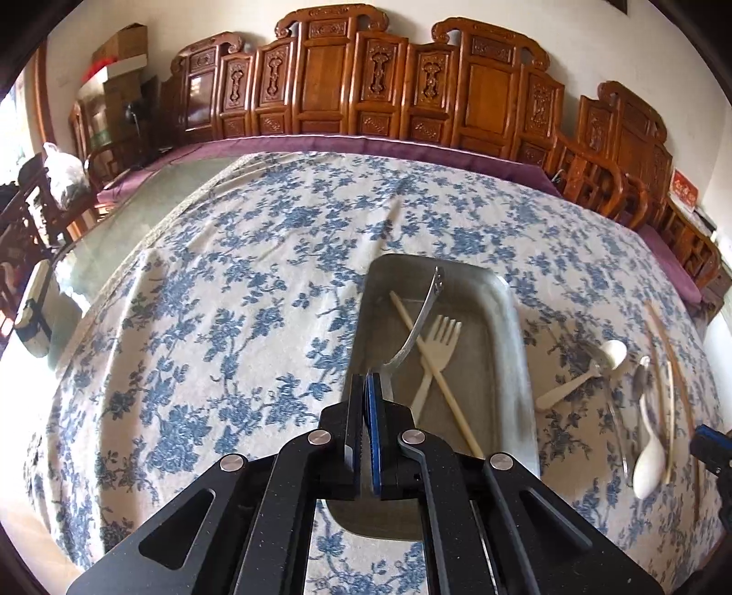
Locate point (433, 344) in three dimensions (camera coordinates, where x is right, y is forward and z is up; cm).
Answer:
(5.7, 23.1, -2.8)

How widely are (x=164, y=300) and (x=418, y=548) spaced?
1.121ft

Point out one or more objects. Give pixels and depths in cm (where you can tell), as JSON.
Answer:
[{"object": "cream plastic fork", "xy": [441, 338], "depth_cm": 23.5}, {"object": "metal spoon", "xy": [419, 320]}, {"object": "grey metal tray", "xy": [517, 366], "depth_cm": 17.7}, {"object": "pale chopstick", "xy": [436, 373], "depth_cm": 21.4}]

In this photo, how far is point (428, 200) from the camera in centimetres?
41.6

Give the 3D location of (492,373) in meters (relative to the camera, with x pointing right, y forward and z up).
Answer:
(0.110, 0.223, -0.053)

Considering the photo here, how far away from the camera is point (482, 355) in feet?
0.767

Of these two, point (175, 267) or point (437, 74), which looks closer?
point (175, 267)

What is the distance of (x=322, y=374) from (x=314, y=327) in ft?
0.155

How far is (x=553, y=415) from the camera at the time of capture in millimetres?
196

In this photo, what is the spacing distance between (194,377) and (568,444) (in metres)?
0.332

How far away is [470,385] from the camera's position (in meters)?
0.215

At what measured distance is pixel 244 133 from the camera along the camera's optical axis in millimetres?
1085

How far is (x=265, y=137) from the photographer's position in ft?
3.359

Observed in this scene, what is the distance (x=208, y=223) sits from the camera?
36.3 centimetres

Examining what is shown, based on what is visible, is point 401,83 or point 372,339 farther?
point 401,83

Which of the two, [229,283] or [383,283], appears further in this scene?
[229,283]

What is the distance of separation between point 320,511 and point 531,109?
4.561 ft

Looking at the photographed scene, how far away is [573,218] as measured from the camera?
44.5 cm
